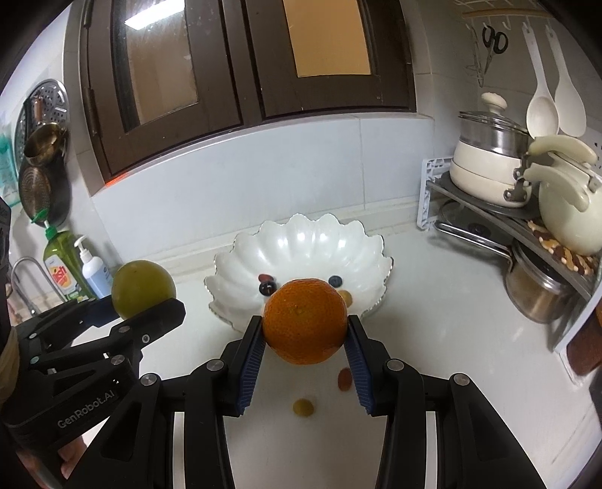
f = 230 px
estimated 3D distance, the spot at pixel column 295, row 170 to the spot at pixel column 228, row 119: 181 millimeters.
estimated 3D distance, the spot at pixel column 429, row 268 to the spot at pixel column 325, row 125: 325 millimeters.
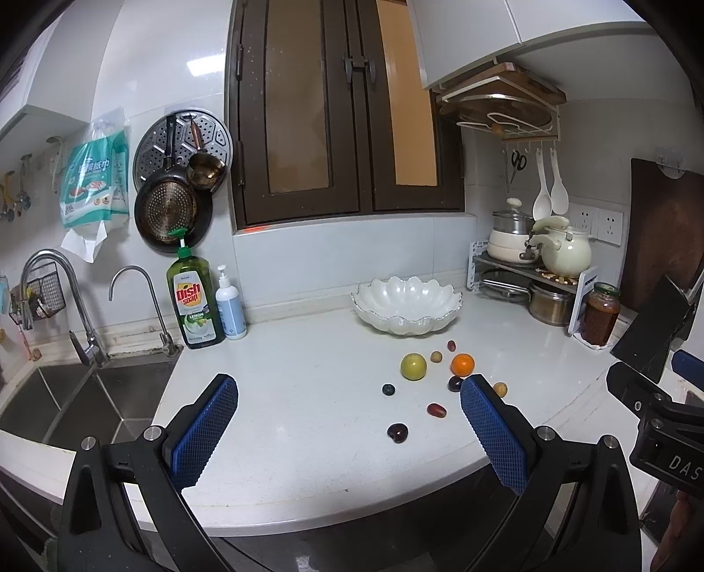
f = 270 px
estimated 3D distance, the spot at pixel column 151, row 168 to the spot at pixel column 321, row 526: 832 millimeters.
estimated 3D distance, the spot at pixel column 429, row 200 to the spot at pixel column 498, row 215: 245 millimeters.
